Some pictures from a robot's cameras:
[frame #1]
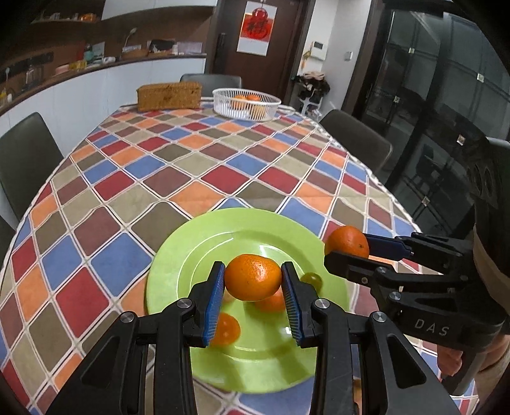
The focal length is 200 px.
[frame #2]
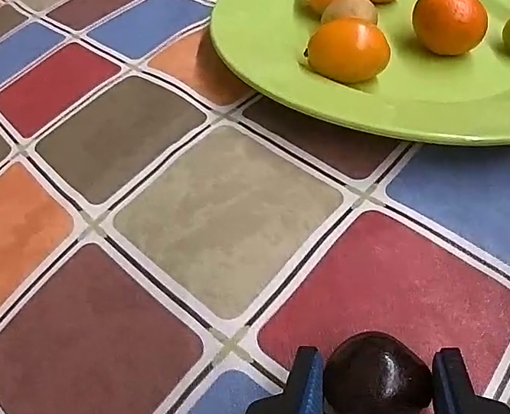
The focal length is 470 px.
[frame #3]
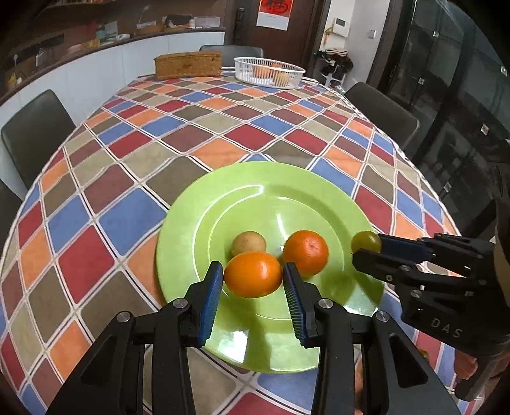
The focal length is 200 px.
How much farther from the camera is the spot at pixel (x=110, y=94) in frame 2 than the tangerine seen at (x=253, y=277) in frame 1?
13.2 cm

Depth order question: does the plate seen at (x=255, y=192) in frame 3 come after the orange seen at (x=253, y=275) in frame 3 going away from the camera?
yes

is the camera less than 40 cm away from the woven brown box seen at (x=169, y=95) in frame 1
no

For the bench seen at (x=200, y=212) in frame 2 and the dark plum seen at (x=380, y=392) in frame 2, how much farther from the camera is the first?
7.0 cm

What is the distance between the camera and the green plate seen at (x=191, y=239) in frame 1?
22.1 cm

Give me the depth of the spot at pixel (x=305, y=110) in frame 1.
178.2 cm

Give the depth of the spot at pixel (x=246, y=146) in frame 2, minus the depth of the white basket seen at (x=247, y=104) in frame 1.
-38.7 cm

